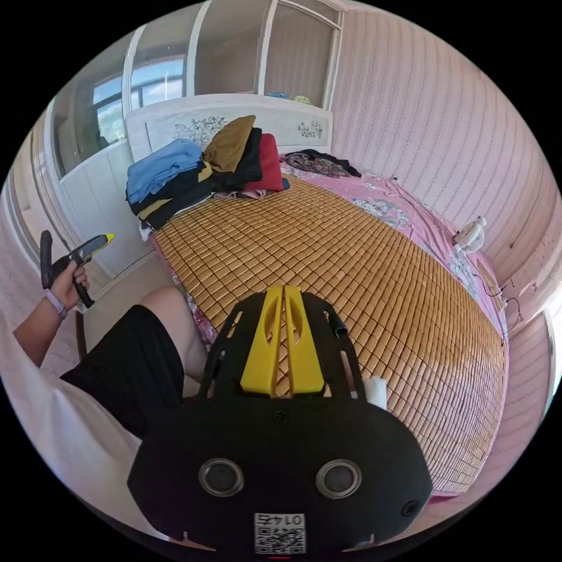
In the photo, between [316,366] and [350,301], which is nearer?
[316,366]

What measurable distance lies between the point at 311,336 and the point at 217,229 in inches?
21.93

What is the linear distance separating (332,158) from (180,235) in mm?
1452

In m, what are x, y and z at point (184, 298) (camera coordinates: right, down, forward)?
(-0.257, 0.031, 0.387)

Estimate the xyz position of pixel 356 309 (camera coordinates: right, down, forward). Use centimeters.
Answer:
(19.0, 5.8, 39.5)

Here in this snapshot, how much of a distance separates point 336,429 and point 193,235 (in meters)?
0.610

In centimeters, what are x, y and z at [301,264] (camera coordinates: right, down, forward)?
(5.2, -6.2, 46.1)

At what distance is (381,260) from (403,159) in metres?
1.615

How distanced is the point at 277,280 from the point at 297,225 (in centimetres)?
26.8

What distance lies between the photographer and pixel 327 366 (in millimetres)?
64

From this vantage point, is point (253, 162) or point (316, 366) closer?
point (316, 366)

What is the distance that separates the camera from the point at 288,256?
47.6cm

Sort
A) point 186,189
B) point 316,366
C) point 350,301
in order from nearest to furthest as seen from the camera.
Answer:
1. point 316,366
2. point 350,301
3. point 186,189

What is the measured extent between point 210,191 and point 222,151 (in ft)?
0.586

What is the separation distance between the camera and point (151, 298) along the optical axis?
1.069 feet

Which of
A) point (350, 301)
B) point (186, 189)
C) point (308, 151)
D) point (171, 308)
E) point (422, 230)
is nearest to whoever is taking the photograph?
point (171, 308)

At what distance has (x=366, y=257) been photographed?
52.5cm

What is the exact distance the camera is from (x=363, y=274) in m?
0.476

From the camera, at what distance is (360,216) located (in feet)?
2.307

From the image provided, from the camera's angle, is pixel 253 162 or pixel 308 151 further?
pixel 308 151

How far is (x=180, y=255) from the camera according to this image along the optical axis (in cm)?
45.0

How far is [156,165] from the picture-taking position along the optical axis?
360 millimetres

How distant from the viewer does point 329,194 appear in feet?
2.629
